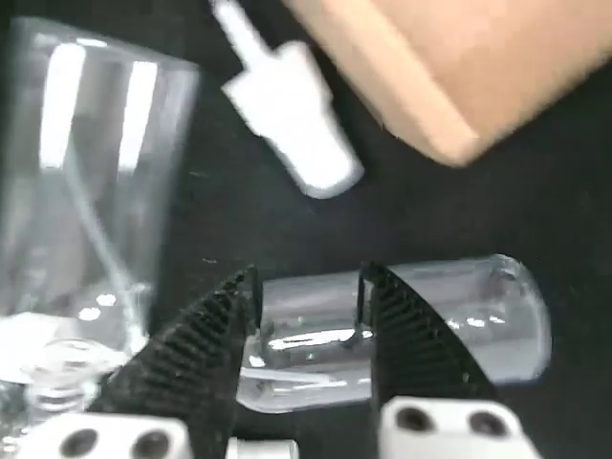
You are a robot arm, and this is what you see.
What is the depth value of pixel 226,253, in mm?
148 mm.
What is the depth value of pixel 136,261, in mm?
149 mm.
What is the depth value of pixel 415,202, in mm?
146 mm.
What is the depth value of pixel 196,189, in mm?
141 mm.
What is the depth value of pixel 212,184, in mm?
140 mm.
